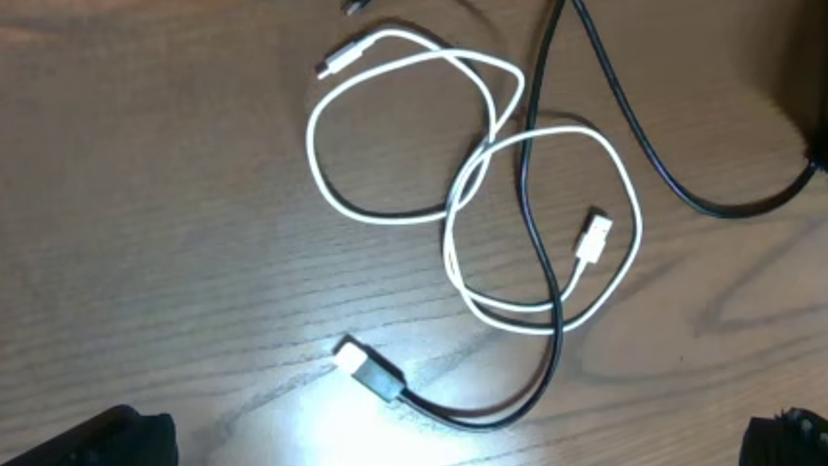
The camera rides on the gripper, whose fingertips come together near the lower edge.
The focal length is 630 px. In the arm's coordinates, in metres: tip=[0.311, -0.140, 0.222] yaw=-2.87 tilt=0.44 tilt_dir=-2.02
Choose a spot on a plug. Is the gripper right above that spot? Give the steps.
Plug: pixel (356, 358)
Where the gripper would land: (324, 233)
Gap right in the image ~ 0.016 m
Gap up in the image ~ -0.067 m
Image right, in the arm's axes = (cos(yaw), sin(yaw)) = (cos(-2.87), sin(-2.87)) = (-0.963, -0.268)
Image up, in the arm's axes = (-sin(yaw), cos(yaw)) = (0.268, -0.963)
Move = gap right * image right + gap up * image up = 0.016 * (-0.963, -0.268) + (-0.067) * (0.268, -0.963) = (-0.033, 0.060) m
New position = tip + move = (0.311, -0.140) + (-0.033, 0.060) = (0.278, -0.080) m
Length of the move = sqrt((-0.033)**2 + 0.060**2) = 0.068 m
Lined up (within 0.02 m)? 0.068 >= 0.02, so no
